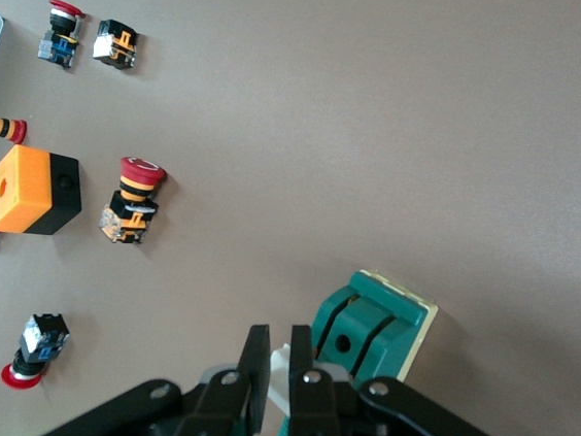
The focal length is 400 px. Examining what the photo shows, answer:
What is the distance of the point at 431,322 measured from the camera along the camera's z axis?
21.1cm

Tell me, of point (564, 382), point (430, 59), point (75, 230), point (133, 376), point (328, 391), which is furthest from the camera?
point (75, 230)

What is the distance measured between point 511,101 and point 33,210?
0.457m

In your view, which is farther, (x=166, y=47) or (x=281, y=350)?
(x=166, y=47)

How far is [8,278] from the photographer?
1.830 ft

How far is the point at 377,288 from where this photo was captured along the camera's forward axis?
209 millimetres

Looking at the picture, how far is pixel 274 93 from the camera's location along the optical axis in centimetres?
30.7

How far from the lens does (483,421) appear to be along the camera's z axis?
0.193m

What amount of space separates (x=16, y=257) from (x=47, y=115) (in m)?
0.198

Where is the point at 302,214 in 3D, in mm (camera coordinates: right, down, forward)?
(8, -2, 275)

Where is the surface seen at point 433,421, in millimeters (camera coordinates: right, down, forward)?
(35, 50, 97)

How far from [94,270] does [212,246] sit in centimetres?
18.1

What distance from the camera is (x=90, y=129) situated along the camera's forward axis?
1.566 ft

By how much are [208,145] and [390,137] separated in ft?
0.548

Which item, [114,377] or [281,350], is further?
[114,377]

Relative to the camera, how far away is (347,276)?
248 millimetres

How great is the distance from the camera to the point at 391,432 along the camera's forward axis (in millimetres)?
101

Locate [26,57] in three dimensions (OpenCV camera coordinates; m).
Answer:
(-0.419, -0.256, 0.639)

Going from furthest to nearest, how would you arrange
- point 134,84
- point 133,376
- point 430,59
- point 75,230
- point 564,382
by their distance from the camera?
point 75,230
point 134,84
point 133,376
point 430,59
point 564,382

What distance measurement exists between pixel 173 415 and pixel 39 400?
457 millimetres

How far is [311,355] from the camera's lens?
0.450 ft

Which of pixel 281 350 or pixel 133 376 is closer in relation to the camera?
pixel 281 350

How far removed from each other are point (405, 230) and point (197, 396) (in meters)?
0.152
